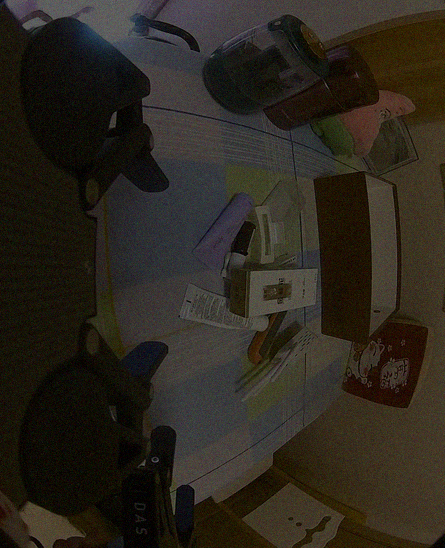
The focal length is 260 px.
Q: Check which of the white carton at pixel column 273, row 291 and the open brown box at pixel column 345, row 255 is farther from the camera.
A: open brown box
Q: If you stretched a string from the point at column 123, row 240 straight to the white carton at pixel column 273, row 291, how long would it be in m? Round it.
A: 0.20
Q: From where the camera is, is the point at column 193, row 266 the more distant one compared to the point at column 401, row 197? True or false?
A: false
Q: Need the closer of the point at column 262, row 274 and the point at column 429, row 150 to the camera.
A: point at column 262, row 274
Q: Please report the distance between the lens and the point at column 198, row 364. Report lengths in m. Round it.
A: 0.34
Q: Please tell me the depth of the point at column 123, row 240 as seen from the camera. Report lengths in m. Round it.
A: 0.27
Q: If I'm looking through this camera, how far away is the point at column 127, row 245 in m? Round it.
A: 0.27
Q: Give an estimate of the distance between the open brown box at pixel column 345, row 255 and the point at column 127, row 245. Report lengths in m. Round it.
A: 0.39
